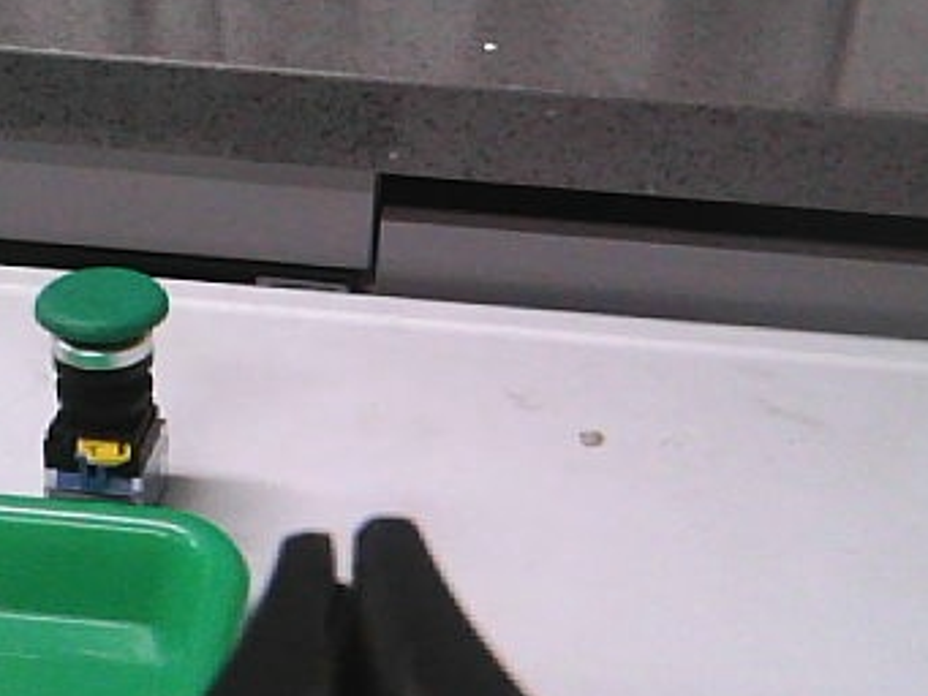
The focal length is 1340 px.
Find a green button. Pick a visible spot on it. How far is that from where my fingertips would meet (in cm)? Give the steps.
Where the fingertips would meet: at (371, 629), depth ~ 11.7 cm
Green button: at (102, 305), depth ~ 38.1 cm
Forward = object depth - fingertip depth = 38.1 - 11.7 = 26.4 cm
Right of the fingertips ~ -7.0 cm
Down from the fingertips ~ -1.9 cm
Distance = sqrt(forward**2 + right**2 + down**2) = sqrt(26.4**2 + (-7.0)**2 + (-1.9)**2) = 27.4 cm
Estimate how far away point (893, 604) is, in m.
0.40
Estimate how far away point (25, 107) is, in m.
0.53
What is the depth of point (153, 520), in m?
0.37
